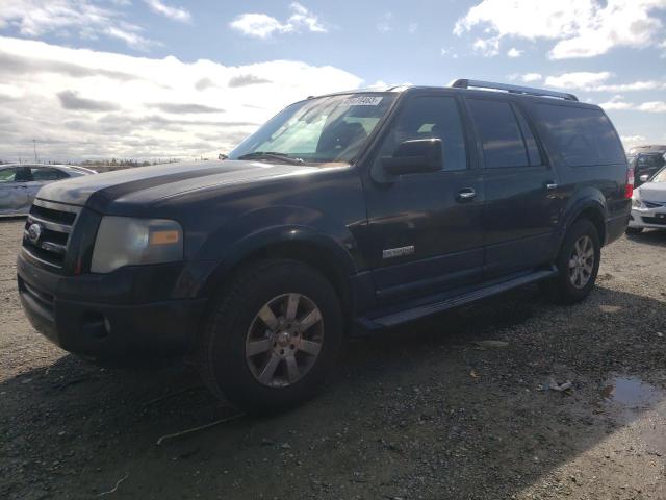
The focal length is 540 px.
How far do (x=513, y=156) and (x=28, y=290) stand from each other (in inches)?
147

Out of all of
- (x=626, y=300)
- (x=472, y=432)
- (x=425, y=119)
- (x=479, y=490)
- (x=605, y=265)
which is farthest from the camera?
(x=605, y=265)

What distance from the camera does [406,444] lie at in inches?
108

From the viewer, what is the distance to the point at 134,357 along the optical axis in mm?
2648

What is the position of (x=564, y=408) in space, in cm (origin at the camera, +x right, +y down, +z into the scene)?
(136, 93, 315)

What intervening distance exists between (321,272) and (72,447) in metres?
1.60

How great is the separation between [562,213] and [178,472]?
403 cm

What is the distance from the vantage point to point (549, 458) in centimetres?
263

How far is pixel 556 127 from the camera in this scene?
513 centimetres

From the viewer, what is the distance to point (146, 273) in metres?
2.58

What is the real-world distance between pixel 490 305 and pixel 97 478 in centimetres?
399

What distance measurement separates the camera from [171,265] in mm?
2619

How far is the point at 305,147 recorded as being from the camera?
3824 mm

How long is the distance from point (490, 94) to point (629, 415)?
8.94ft

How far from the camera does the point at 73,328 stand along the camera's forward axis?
2666 millimetres

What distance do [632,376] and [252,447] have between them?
103 inches

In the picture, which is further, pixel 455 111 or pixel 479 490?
pixel 455 111

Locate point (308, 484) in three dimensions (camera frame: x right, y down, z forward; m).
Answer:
(-0.11, 1.06, 2.42)

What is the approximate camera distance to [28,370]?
3656 mm

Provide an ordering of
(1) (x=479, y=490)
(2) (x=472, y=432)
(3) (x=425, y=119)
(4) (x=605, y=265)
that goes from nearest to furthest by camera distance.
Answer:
(1) (x=479, y=490) → (2) (x=472, y=432) → (3) (x=425, y=119) → (4) (x=605, y=265)

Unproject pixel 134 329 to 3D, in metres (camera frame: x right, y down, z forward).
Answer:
(-0.95, 0.38, 2.58)

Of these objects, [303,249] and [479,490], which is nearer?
[479,490]

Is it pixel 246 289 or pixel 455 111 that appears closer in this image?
pixel 246 289
